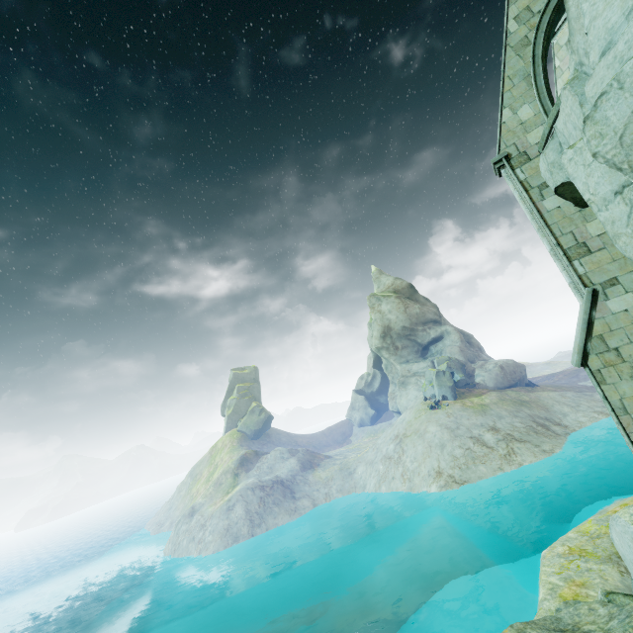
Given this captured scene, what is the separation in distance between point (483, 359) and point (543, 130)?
44.3 metres

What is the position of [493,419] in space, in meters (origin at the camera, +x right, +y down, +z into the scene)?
(19.28, 11.29, 34.56)

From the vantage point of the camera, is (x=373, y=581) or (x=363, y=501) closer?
(x=373, y=581)

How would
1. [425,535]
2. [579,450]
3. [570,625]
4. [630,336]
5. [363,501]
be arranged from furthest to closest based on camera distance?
[363,501]
[579,450]
[425,535]
[630,336]
[570,625]

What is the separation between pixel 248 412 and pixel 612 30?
69924 millimetres

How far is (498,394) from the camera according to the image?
3934 cm

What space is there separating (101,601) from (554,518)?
58.1 meters

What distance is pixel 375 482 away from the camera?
36688 mm

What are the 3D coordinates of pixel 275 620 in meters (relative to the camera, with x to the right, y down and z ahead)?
(-3.29, 24.41, 25.41)

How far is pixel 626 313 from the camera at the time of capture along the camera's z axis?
26.7ft

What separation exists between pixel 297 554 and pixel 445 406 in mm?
22663

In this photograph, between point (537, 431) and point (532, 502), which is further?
point (537, 431)

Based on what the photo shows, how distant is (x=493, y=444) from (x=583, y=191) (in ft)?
108

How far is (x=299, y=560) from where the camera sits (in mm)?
29766

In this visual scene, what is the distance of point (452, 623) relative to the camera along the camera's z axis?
1486 centimetres

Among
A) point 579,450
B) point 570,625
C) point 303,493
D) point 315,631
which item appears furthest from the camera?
point 303,493

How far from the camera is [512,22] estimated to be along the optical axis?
1002cm

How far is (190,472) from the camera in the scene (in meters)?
64.2

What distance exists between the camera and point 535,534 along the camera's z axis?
22766 mm

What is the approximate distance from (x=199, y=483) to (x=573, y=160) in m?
67.9

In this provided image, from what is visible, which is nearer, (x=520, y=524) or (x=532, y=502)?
(x=520, y=524)

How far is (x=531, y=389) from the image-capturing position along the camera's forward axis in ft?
137

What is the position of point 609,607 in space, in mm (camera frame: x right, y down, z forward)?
(6088, 6047, 6570)
